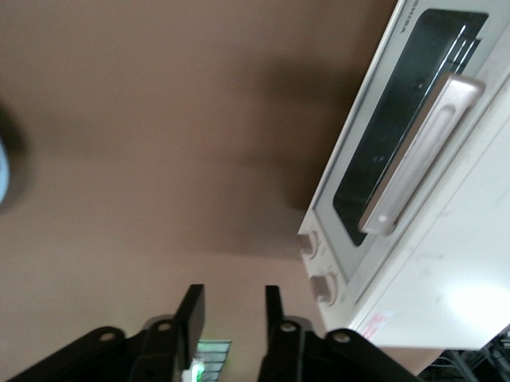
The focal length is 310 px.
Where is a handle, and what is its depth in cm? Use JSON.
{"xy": [456, 91], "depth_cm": 19.8}
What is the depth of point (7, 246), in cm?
43.3
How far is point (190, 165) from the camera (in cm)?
40.6
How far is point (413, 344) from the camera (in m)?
0.35
